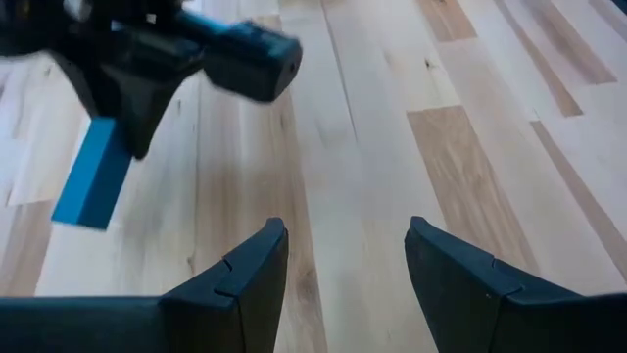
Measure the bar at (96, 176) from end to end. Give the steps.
Actual span ~ 6.0 cm
Endpoints: (78, 224), (118, 122)
Span in the image = sqrt((118 - 78)**2 + (224 - 122)**2) = 110 px
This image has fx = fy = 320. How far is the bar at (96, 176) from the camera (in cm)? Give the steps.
Depth = focal length * actual span / span in the image = 320 * 6.0 / 110 = 17.5 cm
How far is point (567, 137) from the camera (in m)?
0.232
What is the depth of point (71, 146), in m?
0.248
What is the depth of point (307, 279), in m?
0.191
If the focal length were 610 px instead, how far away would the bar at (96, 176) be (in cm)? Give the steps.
Depth = focal length * actual span / span in the image = 610 * 6.0 / 110 = 33.3 cm
